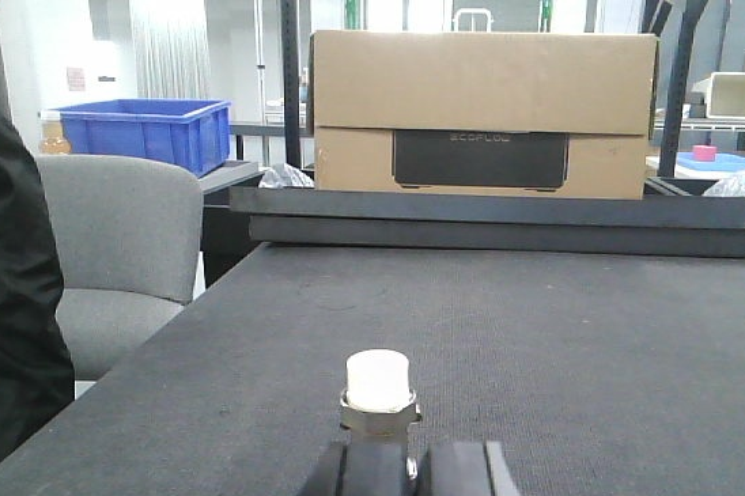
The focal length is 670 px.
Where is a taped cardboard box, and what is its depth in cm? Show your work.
Pixel: (464, 114)
Opposite edges: (312, 111), (651, 117)
Span in the image = √((651 - 312)² + (117 - 111)²) = 339 px
Actual span ≈ 45.0 cm
Distance from the camera = focal length · actual span / span in the image = 670 · 45.0 / 339 = 88.9 cm
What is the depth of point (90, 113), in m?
1.424
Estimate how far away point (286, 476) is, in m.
0.401
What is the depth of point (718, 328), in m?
0.649
